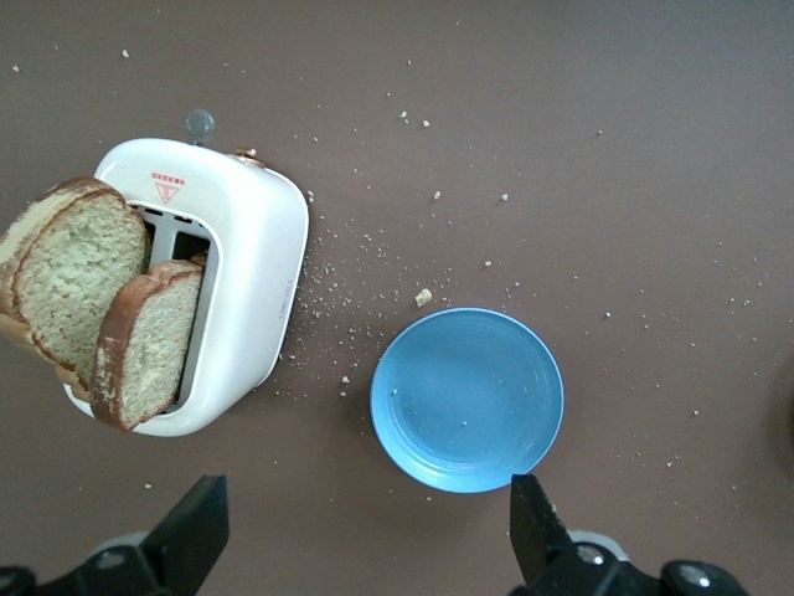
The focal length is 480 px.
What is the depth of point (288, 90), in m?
0.48
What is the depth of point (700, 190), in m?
0.47
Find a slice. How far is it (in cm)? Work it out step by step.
Position in the image: (147, 325)
Edge pixels: (124, 428), (161, 263)
Span in pixels = √((161 − 124)² + (428 − 263)²) = 169 px
Actual span ≈ 10.6 cm
Distance = focal length × actual span ÷ span in pixels = 480 × 10.6 ÷ 169 = 30.1 cm
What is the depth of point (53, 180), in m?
0.50
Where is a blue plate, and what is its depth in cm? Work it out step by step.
Position in the image: (467, 404)
Edge pixels: (371, 400), (563, 400)
Span in pixels = 563 − 371 = 192 px
Actual span ≈ 19.5 cm
Distance = focal length × actual span ÷ span in pixels = 480 × 19.5 ÷ 192 = 48.8 cm
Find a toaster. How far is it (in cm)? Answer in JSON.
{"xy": [202, 199], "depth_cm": 33.4}
